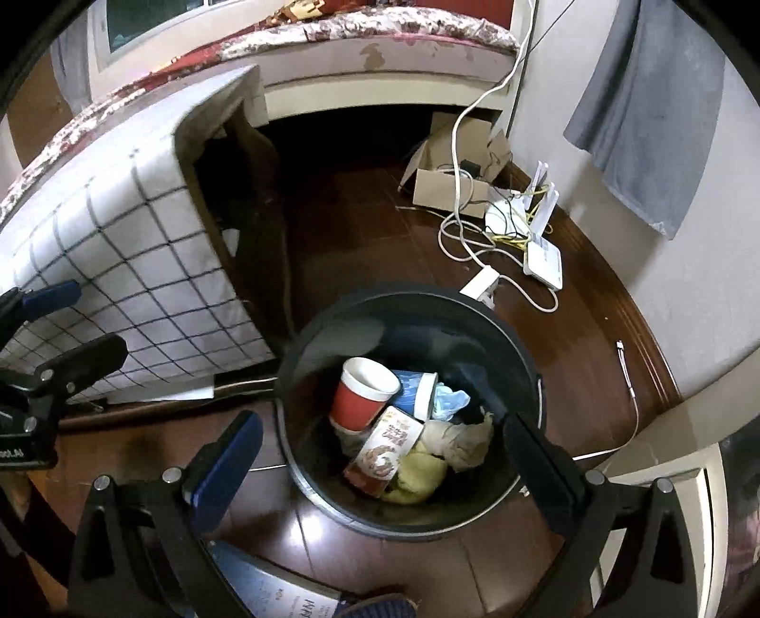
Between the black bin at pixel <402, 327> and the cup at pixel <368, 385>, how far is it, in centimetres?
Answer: 8.0 cm
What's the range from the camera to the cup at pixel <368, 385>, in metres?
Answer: 0.344 m
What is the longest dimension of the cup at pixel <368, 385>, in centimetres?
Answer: 9.3 cm
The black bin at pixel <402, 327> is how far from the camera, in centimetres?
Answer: 34.4 cm
